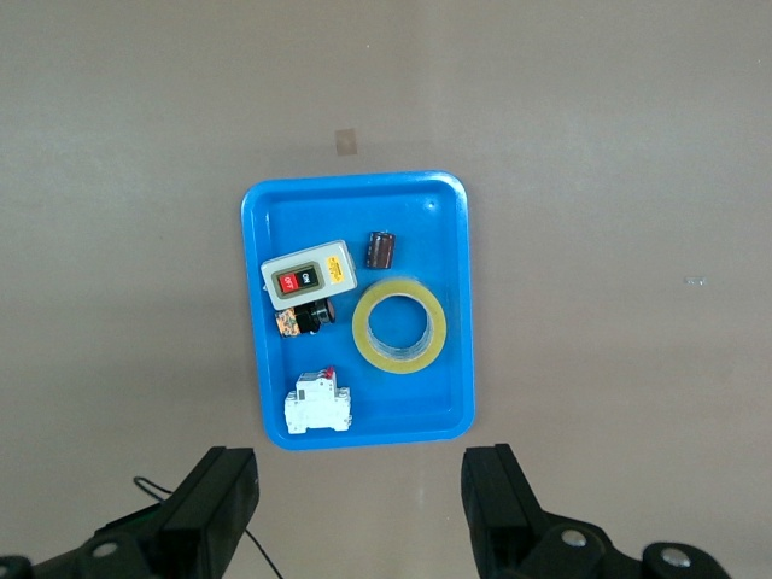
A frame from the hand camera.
Would a positive result for the width of the blue tray seen at (291, 216) minus the width of the tape indicate a calculation mistake?
Answer: No
Is a small cleared corner of the counter enough for the blue tray seen at (291, 216) if it's enough for the tape?
Answer: No
